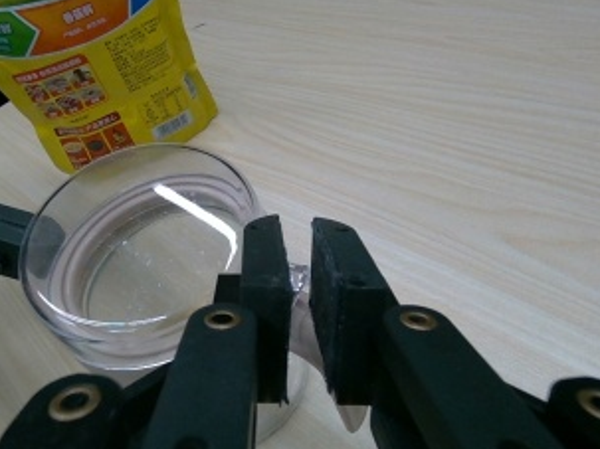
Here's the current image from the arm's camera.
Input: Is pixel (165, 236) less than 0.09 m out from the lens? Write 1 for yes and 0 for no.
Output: 0
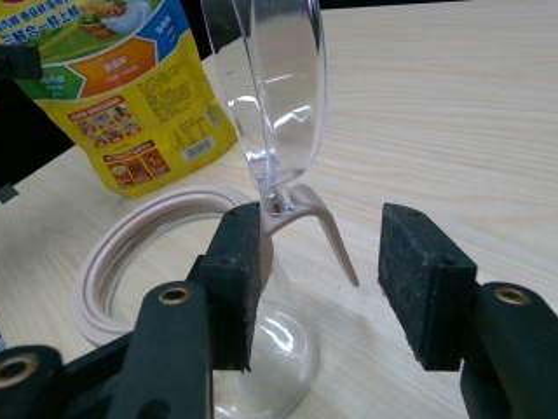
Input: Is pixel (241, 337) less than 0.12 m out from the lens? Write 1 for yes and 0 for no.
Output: 1
